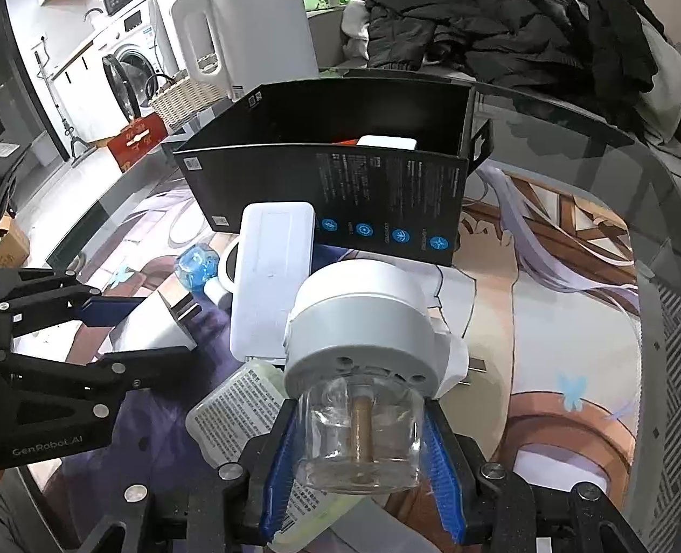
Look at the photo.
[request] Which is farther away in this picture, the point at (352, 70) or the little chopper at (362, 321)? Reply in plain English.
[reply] Looks like the point at (352, 70).
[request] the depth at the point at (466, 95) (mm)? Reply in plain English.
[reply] About 199 millimetres from the camera.
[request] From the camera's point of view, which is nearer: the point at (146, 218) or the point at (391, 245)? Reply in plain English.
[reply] The point at (391, 245), by the look of it.
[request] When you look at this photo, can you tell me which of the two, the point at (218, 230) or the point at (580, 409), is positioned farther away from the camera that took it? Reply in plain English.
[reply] the point at (218, 230)
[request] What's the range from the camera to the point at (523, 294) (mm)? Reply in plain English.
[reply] 166 millimetres.
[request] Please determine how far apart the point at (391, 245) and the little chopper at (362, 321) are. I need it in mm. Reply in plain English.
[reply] Roughly 95 millimetres in a straight line.
